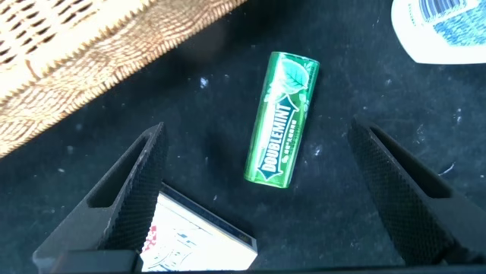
Toward the green Doublemint gum pack at (282,119): must the white blue-capped bottle at (445,30) shift left or right in the frame?
left
Is the green Doublemint gum pack at (282,119) more than 0.01 meters in width?
yes
Relative to the white blue-capped bottle at (445,30), where is the small card box at (199,237) along the camera's left/right, up/down and forward/back axes? (Unit: metres)
0.134 to the left, 0.121 down and 0.030 forward
If the robot picked up the green Doublemint gum pack at (282,119), which way would it have to carry it in the image to reach the small card box at (199,237), down or up?
down
